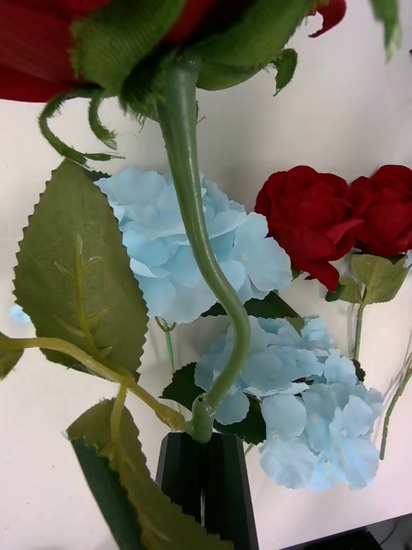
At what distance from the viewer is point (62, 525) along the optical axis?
0.33 m

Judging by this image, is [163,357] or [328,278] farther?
[163,357]

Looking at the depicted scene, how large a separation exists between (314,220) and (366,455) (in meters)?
0.18

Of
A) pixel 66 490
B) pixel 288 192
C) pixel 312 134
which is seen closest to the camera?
pixel 288 192

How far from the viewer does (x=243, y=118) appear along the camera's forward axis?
0.806 feet

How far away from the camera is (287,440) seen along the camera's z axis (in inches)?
9.78

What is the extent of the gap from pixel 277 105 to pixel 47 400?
295 mm

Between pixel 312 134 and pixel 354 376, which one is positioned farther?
pixel 354 376

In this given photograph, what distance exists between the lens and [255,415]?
0.27 m

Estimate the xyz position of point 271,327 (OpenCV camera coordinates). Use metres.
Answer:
(0.058, 0.045, 0.291)

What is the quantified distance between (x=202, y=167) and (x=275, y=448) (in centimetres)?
21.7

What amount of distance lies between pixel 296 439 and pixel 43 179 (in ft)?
0.83

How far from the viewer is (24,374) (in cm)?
25.8

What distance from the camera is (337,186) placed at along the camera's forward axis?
0.800ft

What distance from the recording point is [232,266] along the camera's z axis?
197 mm

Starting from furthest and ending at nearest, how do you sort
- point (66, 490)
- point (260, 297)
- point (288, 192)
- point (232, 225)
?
point (66, 490)
point (288, 192)
point (260, 297)
point (232, 225)

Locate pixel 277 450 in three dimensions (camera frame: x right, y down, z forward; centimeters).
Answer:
(5.5, 13.1, 25.0)

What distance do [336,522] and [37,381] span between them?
1.738ft

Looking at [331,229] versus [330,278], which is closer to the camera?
[331,229]

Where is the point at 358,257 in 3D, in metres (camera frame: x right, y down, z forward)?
(0.135, -0.016, 0.295)

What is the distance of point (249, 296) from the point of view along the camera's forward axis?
0.21m

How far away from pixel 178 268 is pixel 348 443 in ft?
0.65

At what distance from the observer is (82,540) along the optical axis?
34.7cm
